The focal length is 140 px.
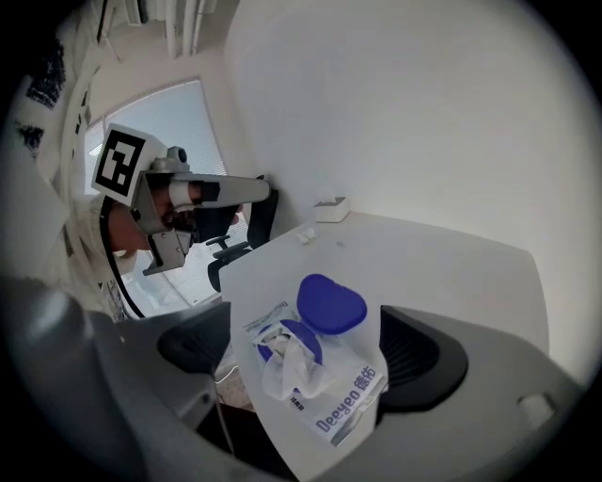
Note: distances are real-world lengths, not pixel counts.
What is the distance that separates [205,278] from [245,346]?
156.0 cm

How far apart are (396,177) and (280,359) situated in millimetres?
538

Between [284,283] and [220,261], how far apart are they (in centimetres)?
100.6

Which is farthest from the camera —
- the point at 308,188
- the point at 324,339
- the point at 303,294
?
the point at 308,188

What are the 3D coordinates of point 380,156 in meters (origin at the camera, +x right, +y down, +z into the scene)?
(0.246, -0.270, 0.397)

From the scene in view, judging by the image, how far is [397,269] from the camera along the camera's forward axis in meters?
0.27

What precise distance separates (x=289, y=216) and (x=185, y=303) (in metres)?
1.59

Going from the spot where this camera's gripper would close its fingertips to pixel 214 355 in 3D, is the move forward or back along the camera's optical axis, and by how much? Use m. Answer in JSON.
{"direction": "back", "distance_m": 0.051}

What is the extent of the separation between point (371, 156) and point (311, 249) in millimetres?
375

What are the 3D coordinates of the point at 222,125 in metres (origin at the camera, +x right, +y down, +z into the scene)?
(-0.787, -1.076, 1.021)

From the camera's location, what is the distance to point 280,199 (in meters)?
1.14

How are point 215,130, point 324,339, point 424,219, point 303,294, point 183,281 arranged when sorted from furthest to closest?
point 183,281 → point 215,130 → point 424,219 → point 303,294 → point 324,339

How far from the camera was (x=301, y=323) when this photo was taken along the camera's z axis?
0.18 meters

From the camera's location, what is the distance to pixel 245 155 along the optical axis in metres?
1.22

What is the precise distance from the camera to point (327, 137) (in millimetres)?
517

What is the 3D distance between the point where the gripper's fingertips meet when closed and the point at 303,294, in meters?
0.11

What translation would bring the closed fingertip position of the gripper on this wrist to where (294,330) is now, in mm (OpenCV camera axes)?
(-8, 74, 69)

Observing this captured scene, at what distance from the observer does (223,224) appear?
169mm

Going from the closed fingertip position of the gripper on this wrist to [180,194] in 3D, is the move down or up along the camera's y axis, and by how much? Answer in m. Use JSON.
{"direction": "up", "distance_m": 0.095}

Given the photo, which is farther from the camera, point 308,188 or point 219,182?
point 308,188

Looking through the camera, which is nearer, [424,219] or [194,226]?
[194,226]

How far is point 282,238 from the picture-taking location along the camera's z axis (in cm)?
55.8

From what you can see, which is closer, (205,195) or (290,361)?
(205,195)

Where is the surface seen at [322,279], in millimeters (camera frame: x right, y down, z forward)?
(26, 62, 215)

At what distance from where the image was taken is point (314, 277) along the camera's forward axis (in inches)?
8.76

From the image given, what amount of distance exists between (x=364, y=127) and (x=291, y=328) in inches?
22.73

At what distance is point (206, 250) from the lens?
4.333 feet
